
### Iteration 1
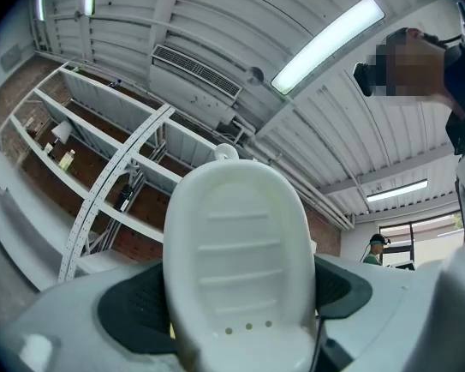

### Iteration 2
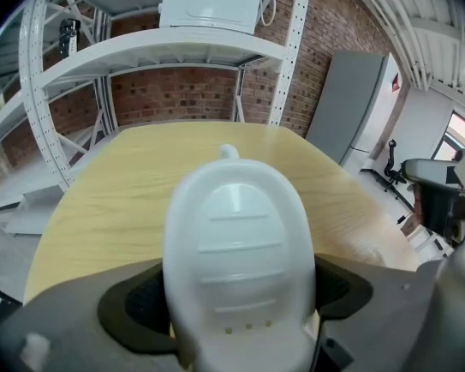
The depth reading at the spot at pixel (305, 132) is 1.29 metres.
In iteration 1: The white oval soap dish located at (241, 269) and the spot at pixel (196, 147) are 1.25 metres apart.
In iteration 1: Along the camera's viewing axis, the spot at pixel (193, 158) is 1.39 metres out.
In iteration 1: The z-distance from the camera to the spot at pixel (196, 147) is 1.19 metres.
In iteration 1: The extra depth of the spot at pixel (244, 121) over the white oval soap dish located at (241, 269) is 1.61 metres.
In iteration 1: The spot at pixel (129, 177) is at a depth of 1.25 metres.
